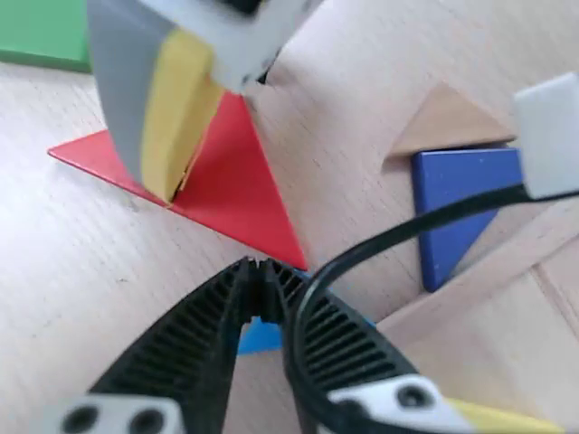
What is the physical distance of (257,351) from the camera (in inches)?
5.67

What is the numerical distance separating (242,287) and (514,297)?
10.3 cm

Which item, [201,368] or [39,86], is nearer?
[201,368]

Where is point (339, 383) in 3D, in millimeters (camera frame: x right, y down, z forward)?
(11, 34, 81)

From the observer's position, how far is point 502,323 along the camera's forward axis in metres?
0.150

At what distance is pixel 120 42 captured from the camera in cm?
7.6

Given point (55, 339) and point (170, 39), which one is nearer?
point (170, 39)

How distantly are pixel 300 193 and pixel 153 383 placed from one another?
88mm

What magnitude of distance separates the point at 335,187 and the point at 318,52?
0.172ft

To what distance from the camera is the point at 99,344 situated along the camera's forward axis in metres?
0.142

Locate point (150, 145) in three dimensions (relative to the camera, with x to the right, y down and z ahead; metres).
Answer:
(-0.032, -0.016, 0.097)

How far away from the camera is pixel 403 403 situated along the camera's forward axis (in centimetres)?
7.6

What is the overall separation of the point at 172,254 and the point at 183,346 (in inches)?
2.37

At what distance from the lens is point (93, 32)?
7.8 cm

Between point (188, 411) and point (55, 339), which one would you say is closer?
point (188, 411)

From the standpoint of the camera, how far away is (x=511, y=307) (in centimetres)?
15.1

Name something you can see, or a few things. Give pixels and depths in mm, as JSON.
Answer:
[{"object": "red triangle", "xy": [231, 185], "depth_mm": 148}]

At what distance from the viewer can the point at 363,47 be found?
0.522 ft
